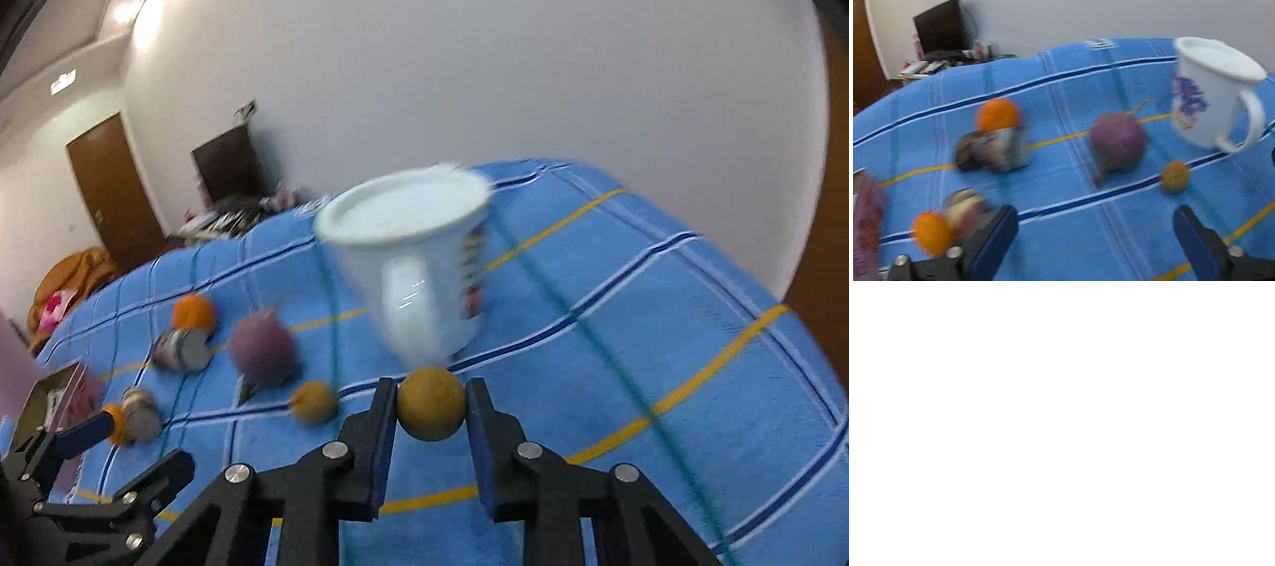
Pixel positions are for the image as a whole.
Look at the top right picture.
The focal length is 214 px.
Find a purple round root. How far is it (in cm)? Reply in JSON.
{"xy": [1118, 141], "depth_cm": 16.2}
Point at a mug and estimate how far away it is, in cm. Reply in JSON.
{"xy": [1213, 96], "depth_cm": 16.4}
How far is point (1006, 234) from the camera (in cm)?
9.1
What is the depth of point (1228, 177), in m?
0.182
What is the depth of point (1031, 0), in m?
1.017
